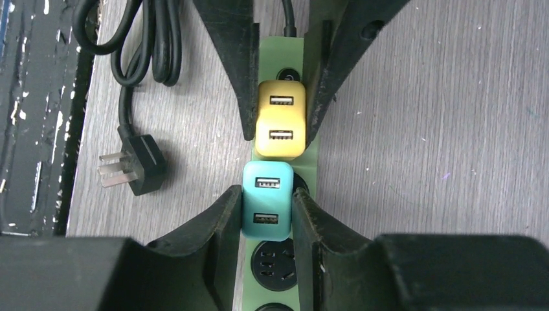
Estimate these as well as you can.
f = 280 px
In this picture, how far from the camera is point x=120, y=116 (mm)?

The depth is 214 mm.

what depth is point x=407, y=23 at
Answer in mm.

About 224 mm.

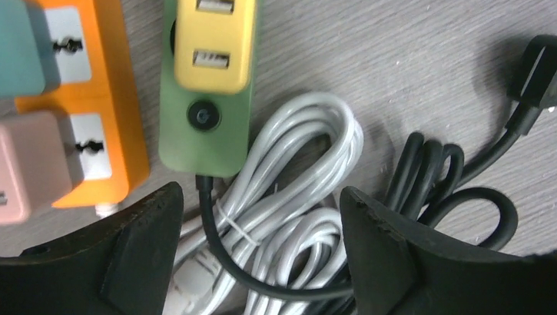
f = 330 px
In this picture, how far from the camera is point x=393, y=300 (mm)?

The depth is 87 mm.

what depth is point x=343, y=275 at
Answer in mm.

About 192 mm.

